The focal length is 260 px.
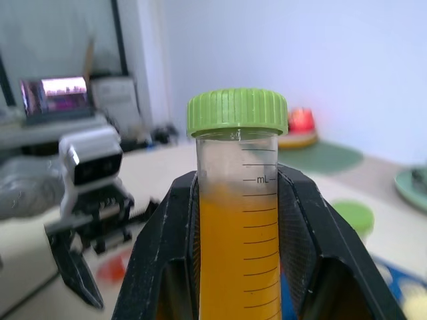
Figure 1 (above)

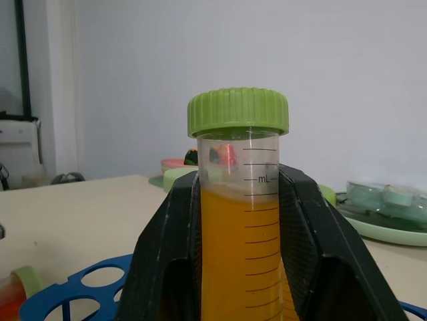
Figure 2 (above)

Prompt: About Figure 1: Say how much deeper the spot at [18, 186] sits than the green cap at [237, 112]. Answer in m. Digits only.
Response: 0.180

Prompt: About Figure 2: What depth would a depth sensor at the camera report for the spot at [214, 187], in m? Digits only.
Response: 0.083

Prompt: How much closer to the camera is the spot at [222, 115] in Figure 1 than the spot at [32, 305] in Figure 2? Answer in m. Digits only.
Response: 0.050

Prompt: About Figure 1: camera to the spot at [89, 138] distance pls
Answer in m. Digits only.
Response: 0.228

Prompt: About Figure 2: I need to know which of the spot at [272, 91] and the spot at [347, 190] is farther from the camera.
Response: spot at [347, 190]

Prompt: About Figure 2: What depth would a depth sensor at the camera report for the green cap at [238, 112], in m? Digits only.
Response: 0.075

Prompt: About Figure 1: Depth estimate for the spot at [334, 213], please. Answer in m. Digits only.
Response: 0.067

